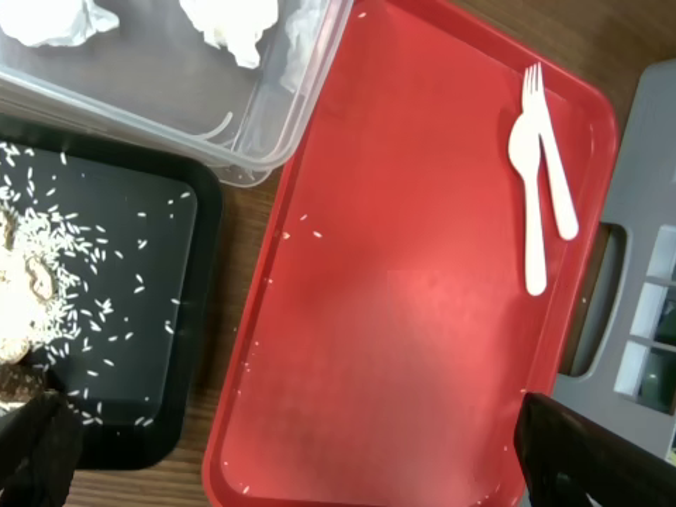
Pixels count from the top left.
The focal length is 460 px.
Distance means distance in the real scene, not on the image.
The point at (416, 144) from the point at (547, 168), distance?
Approx. 13.7 centimetres
In terms of depth, which comes first from the camera: the point at (57, 158) or the point at (652, 307)?
The point at (57, 158)
Compute the depth of the point at (178, 466) in camera coordinates.
Approx. 30.4 centimetres
The point at (649, 340) to the point at (631, 410), how far?
Approx. 6.0 centimetres
Depth to the point at (416, 144), please.
Approx. 36.4 centimetres
I'd like the distance from the camera to the point at (631, 410).
Approx. 39.2 centimetres
Judge whether the point at (649, 340) lies more than 28 centimetres away from the camera. Write 1 for yes and 0 for no.
1
In this image, is the point at (547, 168) over 30 centimetres away from the camera? Write 1 for yes and 0 for no.
1
